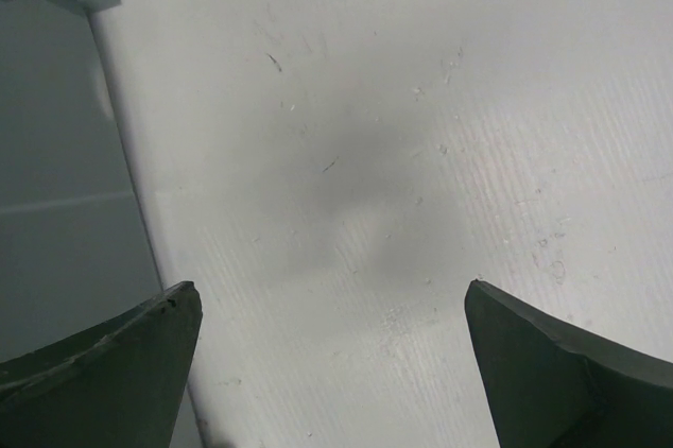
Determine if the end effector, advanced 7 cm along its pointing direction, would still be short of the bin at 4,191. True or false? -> False.
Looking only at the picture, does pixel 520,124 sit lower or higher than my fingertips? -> Higher.
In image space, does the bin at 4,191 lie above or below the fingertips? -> Above.
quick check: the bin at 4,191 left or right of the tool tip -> Left.
